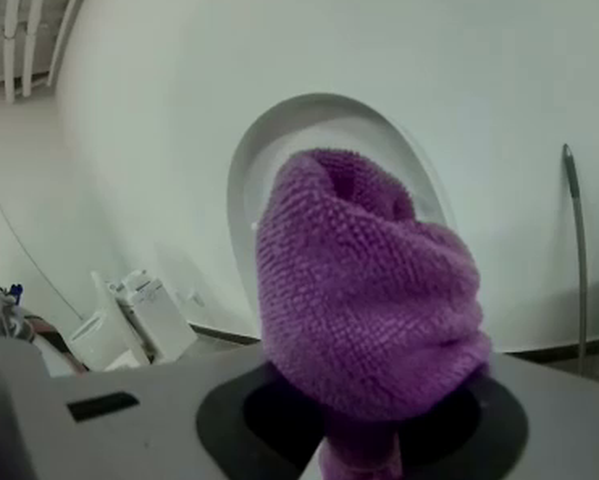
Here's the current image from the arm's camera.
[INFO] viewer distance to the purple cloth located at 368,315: 2 inches
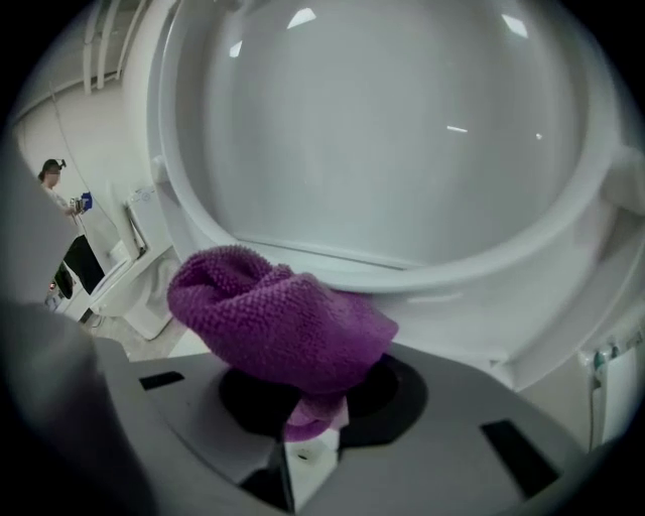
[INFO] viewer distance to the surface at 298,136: 4 inches
